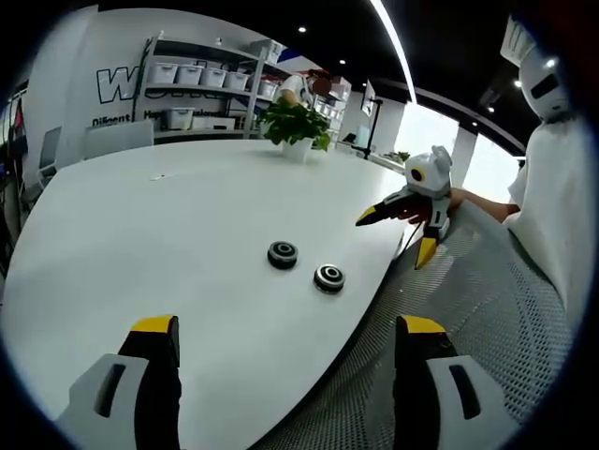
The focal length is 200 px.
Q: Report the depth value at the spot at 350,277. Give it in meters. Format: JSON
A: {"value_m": 0.291}
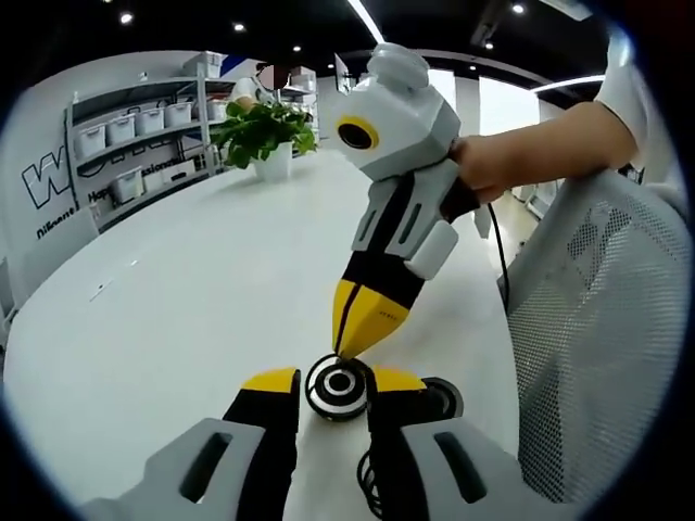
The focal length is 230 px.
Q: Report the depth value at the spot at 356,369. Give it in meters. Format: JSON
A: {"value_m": 0.138}
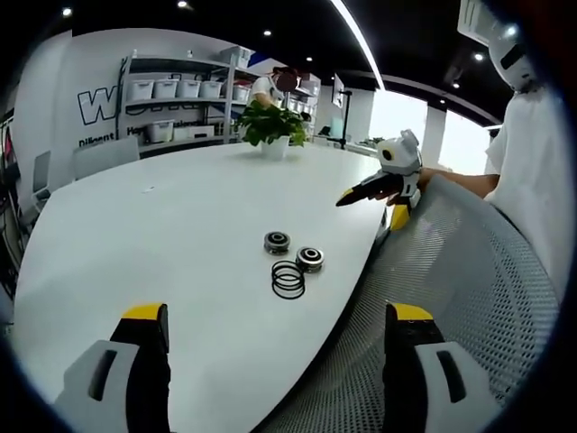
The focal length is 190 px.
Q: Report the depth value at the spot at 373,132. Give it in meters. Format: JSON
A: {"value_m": 4.760}
